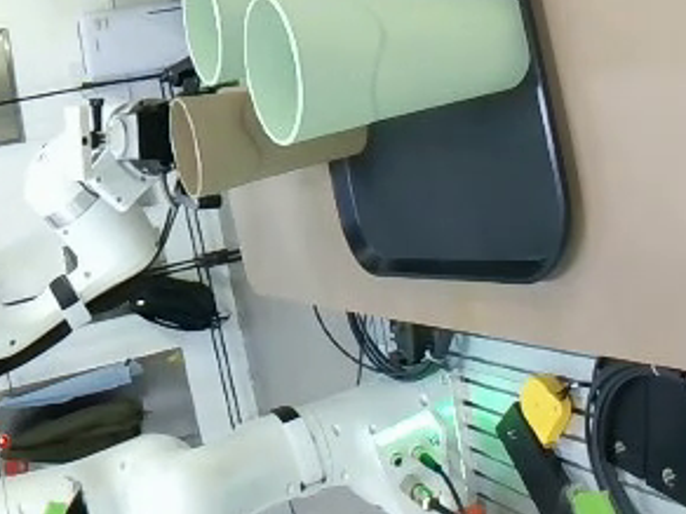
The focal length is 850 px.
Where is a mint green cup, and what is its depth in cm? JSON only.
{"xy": [337, 57], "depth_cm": 43.8}
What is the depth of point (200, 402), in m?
4.474
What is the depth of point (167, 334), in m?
4.428
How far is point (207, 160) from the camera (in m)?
0.666
